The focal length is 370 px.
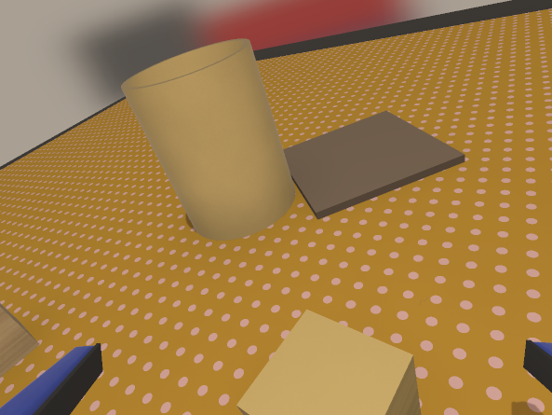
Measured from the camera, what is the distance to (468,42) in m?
0.384

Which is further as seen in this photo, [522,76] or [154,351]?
[522,76]

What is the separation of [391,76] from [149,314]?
31.7 cm

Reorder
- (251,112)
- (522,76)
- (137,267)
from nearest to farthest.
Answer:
(251,112)
(137,267)
(522,76)

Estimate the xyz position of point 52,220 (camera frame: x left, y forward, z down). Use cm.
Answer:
(19.3, 31.7, 1.1)

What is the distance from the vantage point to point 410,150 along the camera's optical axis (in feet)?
0.769

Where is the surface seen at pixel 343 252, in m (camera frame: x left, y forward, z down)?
(-0.034, 0.185, 0.023)

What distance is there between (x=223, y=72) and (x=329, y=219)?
0.318 ft

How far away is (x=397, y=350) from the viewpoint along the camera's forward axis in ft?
0.324

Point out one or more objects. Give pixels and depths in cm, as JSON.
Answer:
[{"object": "block", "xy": [333, 380], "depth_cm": 9.7}, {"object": "mug", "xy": [215, 138], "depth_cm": 18.4}, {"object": "tile", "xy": [365, 161], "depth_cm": 23.9}]

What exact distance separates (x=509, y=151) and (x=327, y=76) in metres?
0.256

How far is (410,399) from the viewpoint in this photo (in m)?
0.101

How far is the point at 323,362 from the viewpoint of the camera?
0.335ft

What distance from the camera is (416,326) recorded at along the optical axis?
0.141m

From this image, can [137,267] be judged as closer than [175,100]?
No

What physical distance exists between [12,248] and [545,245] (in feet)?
1.164

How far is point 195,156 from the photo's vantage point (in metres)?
0.189

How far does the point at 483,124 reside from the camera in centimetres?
24.4
